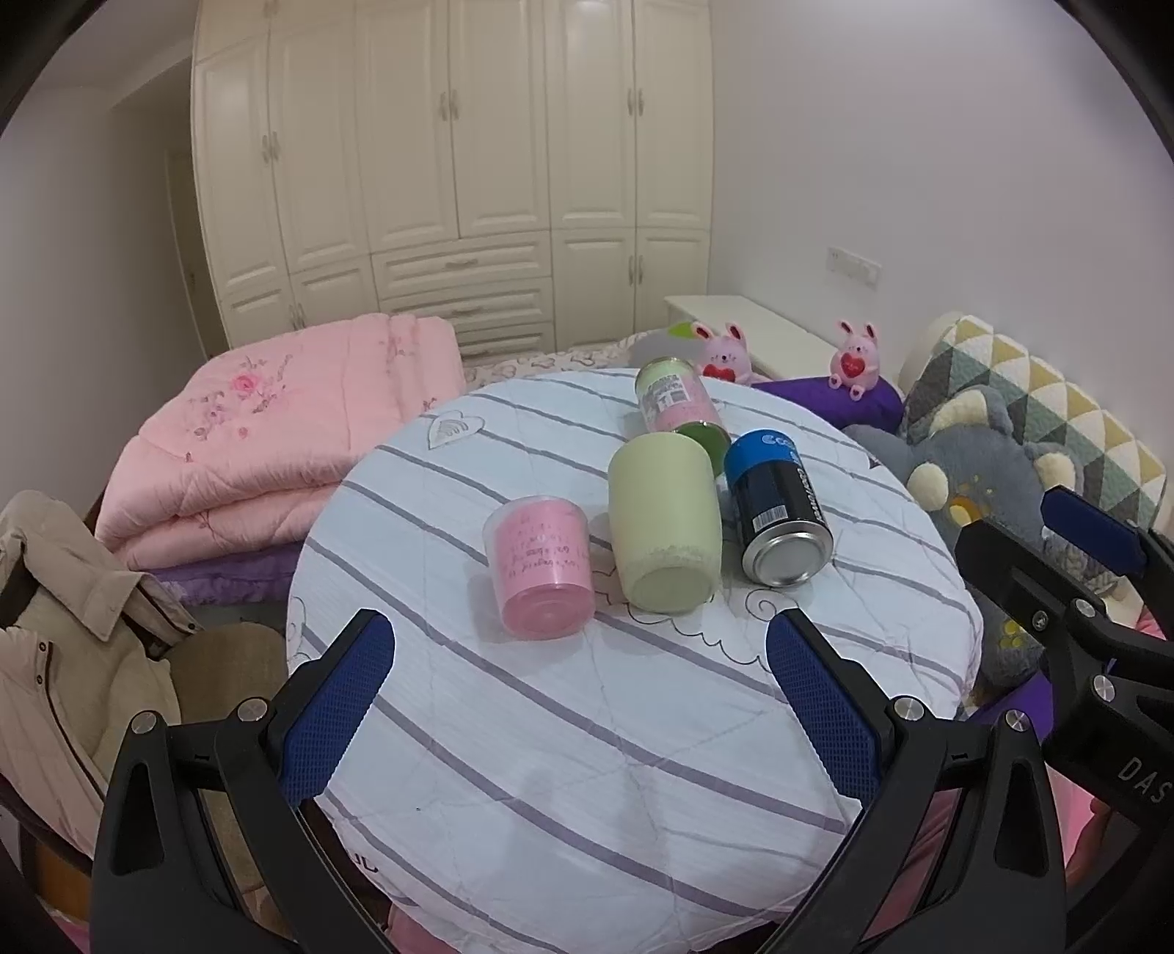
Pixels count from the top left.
Prompt: To focus on the pink plastic cup seen at (541, 561) instead of the green-lidded pink jar seen at (678, 404), should a photographer set the lens farther or nearer?
Response: nearer

Prompt: Measuring distance in pixels from the image's bottom edge, which of the pink plastic cup seen at (541, 561) or the green-lidded pink jar seen at (678, 404) is closer?
Response: the pink plastic cup

